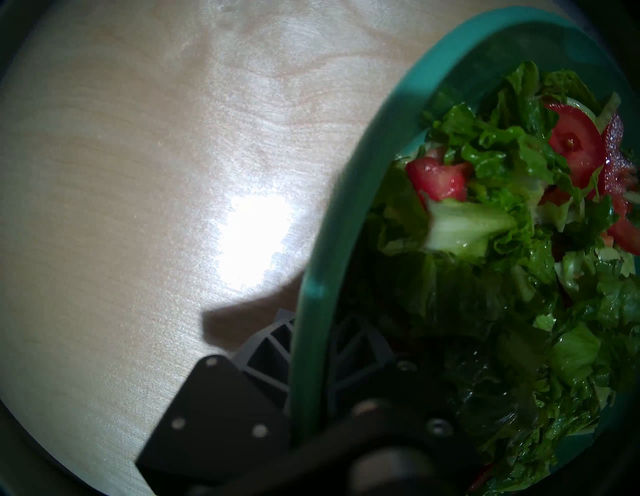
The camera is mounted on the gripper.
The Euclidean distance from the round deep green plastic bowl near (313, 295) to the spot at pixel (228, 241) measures 80 millimetres.
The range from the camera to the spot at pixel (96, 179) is 118 millimetres.
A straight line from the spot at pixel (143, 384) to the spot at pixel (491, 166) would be 207 millimetres long.
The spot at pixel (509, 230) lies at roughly 77 millimetres from the camera.
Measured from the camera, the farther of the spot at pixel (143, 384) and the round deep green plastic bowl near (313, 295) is the spot at pixel (143, 384).
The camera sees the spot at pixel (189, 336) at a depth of 127 millimetres.
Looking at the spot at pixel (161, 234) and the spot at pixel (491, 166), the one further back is the spot at pixel (161, 234).
